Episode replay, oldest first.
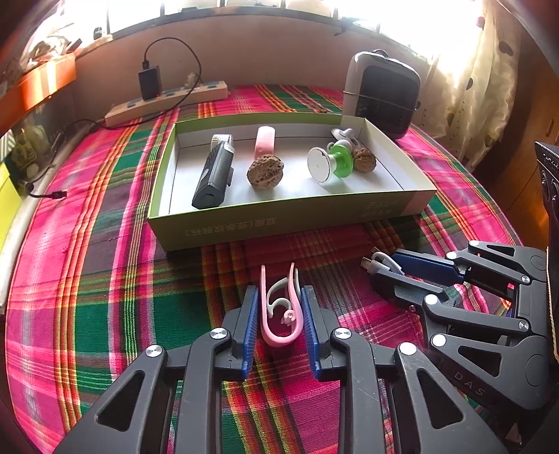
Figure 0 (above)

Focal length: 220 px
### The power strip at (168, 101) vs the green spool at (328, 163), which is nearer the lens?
The green spool

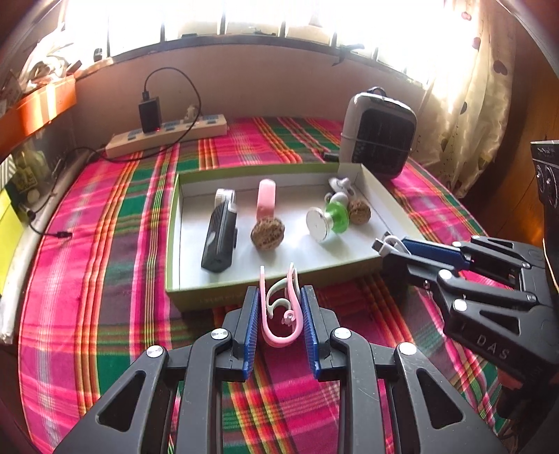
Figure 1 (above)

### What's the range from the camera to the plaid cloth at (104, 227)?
About 19.5 cm

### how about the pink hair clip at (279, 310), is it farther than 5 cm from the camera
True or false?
True

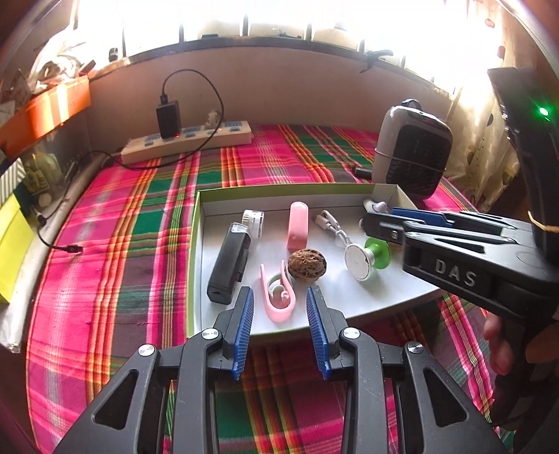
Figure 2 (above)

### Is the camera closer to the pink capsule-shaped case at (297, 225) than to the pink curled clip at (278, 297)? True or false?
False

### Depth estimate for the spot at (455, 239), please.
About 7.0 cm

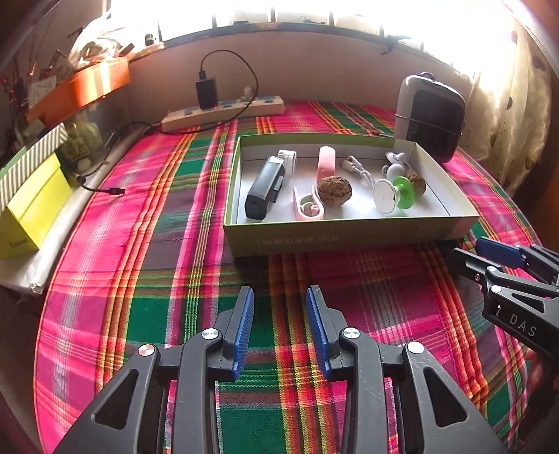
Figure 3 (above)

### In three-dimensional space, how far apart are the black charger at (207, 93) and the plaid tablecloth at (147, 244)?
About 33.9 cm

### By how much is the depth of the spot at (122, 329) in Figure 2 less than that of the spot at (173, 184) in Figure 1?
11.9 cm

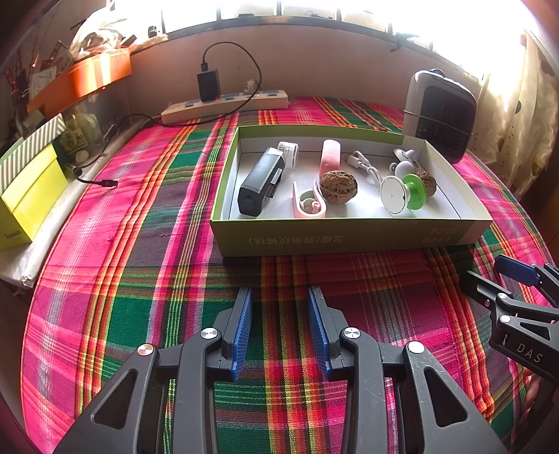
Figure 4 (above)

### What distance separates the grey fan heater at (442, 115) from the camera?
About 19.6 cm

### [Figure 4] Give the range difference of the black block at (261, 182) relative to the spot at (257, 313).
About 3.3 cm

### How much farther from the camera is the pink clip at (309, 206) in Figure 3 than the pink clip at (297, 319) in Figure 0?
7.3 cm

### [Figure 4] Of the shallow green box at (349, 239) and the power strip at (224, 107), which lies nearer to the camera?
The shallow green box

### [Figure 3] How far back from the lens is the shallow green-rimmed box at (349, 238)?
About 15.3 cm

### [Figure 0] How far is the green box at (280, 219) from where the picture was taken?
About 14.1 cm

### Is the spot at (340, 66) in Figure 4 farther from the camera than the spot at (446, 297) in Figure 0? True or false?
True

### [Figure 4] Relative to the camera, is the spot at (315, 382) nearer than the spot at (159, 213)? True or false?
True

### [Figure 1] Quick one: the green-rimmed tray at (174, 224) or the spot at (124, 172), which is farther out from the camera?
The spot at (124, 172)

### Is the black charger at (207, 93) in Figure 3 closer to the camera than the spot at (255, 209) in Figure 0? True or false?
False

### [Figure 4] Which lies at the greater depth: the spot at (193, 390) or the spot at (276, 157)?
The spot at (276, 157)

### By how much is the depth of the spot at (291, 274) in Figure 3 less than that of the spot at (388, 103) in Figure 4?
29.0 cm

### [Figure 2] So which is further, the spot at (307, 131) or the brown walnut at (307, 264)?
The spot at (307, 131)

